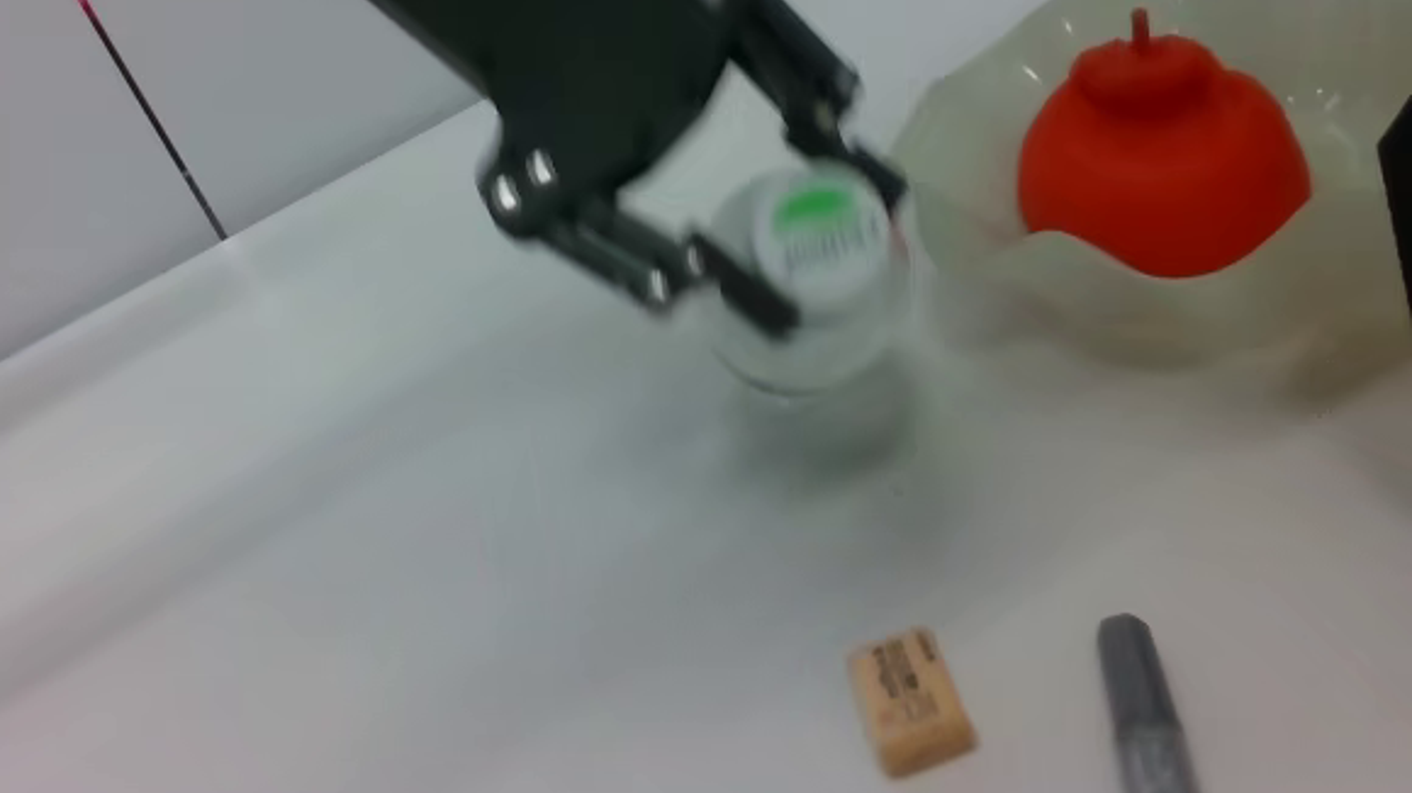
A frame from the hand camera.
Would you mind estimating how wide the eraser at [911, 711] is? Give it in centimeters. Answer: 2.3
How long does the eraser at [911, 711] measure from end to end? Give it in centimeters. Answer: 3.3
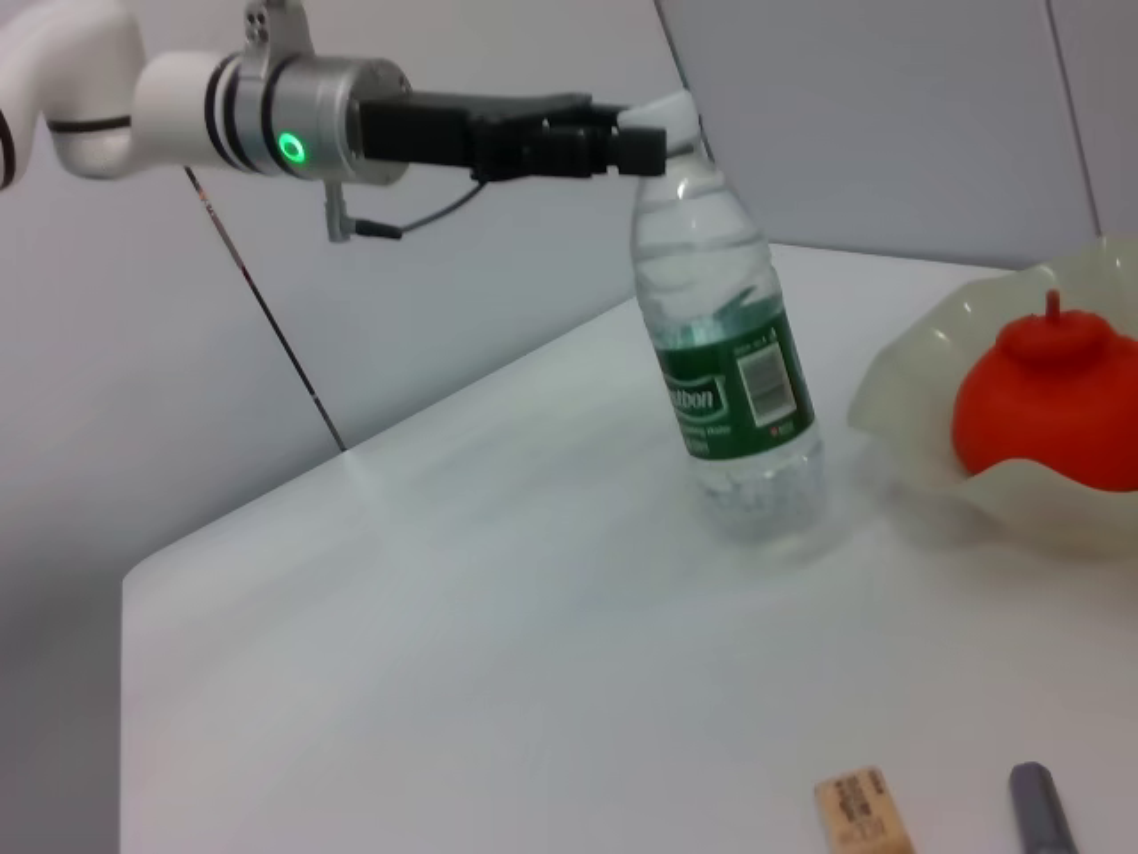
Would you mind estimating how wide the bottle at [708, 292] is? Give it in centimeters. Answer: 5.9
How long does the bottle at [708, 292] measure from end to end? Give it in centimeters. Answer: 20.0
